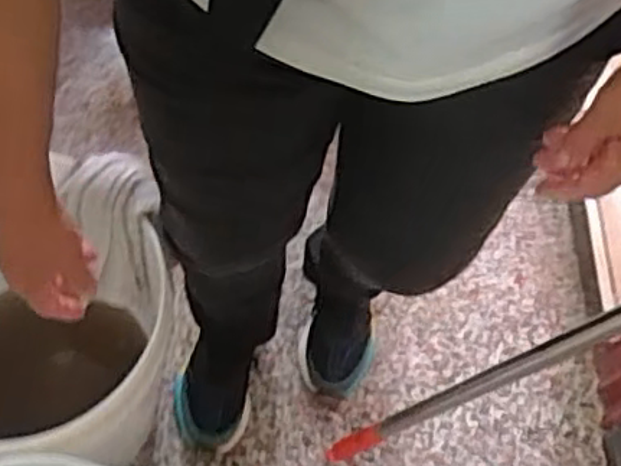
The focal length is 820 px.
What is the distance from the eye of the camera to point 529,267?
1257 millimetres

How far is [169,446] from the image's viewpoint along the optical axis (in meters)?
1.06

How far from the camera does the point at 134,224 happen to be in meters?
0.80

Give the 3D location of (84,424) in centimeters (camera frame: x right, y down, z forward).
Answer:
(-20.7, 17.5, 73.2)

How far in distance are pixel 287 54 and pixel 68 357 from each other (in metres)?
0.71

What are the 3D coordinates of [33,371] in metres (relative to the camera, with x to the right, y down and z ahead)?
(-0.350, 0.175, 1.010)

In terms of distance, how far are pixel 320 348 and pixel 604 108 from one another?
66.8cm

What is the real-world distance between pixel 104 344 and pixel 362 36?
741mm

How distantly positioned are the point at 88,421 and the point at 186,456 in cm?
35.5

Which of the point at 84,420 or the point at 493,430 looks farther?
the point at 493,430

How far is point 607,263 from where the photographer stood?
1219 millimetres

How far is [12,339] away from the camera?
1.02 meters

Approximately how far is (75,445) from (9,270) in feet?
0.81

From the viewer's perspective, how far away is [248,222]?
0.69 m

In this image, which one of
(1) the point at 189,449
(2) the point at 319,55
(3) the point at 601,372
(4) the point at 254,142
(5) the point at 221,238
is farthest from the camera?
(3) the point at 601,372

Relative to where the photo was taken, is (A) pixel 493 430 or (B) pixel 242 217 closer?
(B) pixel 242 217

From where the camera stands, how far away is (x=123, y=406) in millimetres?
759

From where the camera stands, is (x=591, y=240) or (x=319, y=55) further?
(x=591, y=240)

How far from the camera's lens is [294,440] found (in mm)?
1094

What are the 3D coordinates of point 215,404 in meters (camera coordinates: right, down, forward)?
(-0.122, 0.220, 1.041)

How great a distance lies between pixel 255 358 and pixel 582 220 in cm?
53.1

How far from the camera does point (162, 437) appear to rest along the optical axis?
3.509 feet

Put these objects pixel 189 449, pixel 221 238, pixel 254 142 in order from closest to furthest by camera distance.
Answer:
pixel 254 142
pixel 221 238
pixel 189 449
